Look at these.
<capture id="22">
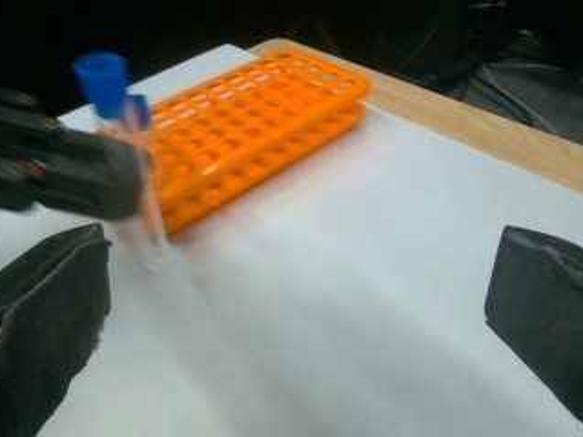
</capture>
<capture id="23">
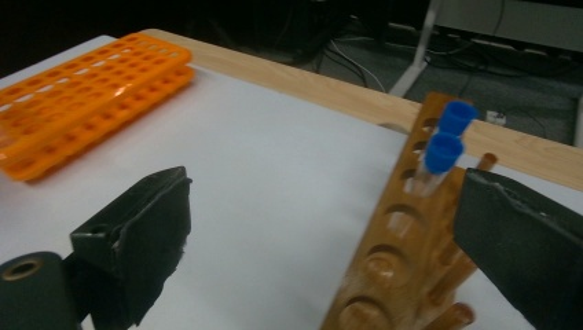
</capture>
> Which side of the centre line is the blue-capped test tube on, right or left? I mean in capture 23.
right
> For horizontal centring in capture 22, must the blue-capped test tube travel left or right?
right
